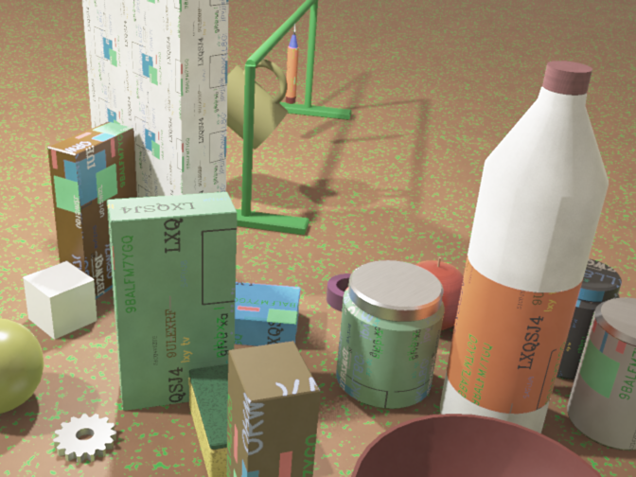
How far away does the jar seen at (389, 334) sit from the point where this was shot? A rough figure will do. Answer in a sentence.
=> Its depth is about 0.62 meters.
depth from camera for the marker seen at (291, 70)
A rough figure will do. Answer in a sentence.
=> It's about 1.16 meters away.
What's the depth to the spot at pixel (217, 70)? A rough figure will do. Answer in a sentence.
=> It's about 0.72 meters away.
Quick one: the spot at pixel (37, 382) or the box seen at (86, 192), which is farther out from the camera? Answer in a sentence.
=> It's the box seen at (86, 192).
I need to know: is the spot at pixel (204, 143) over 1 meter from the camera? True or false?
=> false
